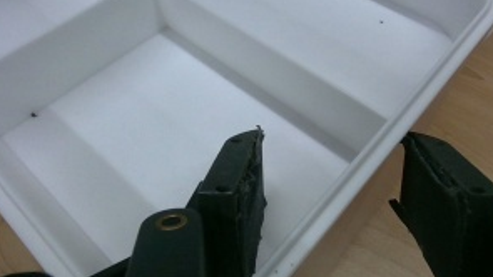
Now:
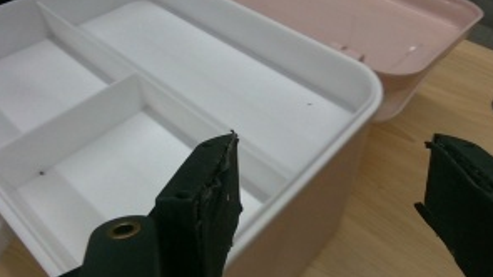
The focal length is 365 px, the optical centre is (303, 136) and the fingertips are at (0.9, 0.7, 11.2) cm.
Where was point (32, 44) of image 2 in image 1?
out of view
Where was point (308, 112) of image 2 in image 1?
[383, 33]
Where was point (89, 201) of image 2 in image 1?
[100, 152]
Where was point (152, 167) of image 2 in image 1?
[182, 108]
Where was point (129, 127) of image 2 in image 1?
[145, 55]
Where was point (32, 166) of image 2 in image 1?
[19, 104]
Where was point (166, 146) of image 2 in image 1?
[198, 80]
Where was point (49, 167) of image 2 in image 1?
[43, 107]
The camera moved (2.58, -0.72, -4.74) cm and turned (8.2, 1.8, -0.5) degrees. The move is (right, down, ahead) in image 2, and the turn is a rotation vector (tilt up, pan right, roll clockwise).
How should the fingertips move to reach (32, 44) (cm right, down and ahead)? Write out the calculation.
Match in image 1: out of view, so can't triangulate
Depth ~ 23.2 cm
Right of the camera ~ -17.4 cm
Down from the camera ~ -5.9 cm
From the fingertips = (right, down, depth) - fingertips = (-17.4, -5.9, 23.2) - (0.9, 0.7, 11.2) = (-18.3, -6.6, 12.0) cm
Between the fingers? no
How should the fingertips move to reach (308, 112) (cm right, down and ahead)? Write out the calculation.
Match in image 1: (383, 33)
Lens distortion: small
With the camera's turn undone = (383, 33) rotated by (-8.2, -1.8, 0.5) degrees = (370, 89)
Parallax in x = 370 - 308 = 62 px
Pixels from centre = 370 - 303 = 67 px
Depth = (focal length * move right - pixels from centre * move ahead) / parallax = (365 * 2.58 - 67 * (-4.74)) / 62 = (941.7 - (-317.58)) / 62 = 1259.28 / 62 = 20.3 cm
Right of the camera = (x - centre x) * depth / focal length = (308 - 303) * 20.3 / 365 = 0.3 cm
Down from the camera = (y - centre y) * depth / focal length = (112 - 136) * 20.3 / 365 = -1.3 cm
From the fingertips = (right, down, depth) - fingertips = (0.3, -1.3, 20.3) - (0.9, 0.7, 11.2) = (-0.6, -2.0, 9.1) cm
Between the fingers? no
